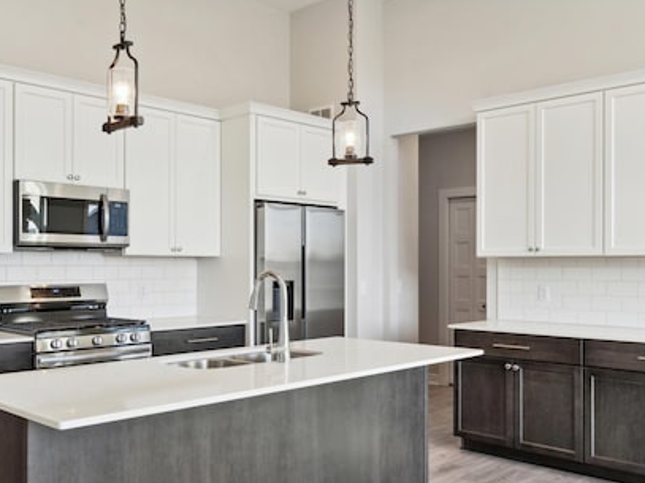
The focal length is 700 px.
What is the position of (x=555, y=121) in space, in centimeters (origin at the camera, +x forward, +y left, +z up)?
(470, -153, 79)

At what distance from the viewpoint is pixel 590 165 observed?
454 cm

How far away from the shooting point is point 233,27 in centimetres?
609

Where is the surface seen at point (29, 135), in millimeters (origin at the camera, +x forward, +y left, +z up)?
(4284, 1790, 647)

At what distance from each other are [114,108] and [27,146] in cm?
194

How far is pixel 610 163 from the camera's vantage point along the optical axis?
445 cm

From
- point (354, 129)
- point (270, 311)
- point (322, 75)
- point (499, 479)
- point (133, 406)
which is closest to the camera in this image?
point (133, 406)

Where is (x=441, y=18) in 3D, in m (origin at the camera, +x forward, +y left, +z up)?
(5.79, -0.96, 1.80)

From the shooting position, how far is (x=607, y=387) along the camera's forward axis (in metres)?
4.14

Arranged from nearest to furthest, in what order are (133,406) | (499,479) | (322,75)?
(133,406), (499,479), (322,75)

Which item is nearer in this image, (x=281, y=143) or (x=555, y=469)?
(x=555, y=469)

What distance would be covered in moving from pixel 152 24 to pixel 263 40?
116 centimetres

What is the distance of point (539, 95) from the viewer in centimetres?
477

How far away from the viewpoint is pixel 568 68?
5032mm

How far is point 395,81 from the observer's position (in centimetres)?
607

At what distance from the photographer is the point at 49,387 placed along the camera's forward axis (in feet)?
7.79

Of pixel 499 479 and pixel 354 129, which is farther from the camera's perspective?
pixel 499 479

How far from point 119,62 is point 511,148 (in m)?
3.00

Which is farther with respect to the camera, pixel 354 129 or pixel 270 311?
pixel 270 311

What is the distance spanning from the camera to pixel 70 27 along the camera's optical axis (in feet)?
16.2

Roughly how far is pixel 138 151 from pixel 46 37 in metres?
0.97

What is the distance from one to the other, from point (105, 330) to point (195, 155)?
1587mm

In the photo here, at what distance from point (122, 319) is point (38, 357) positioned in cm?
94
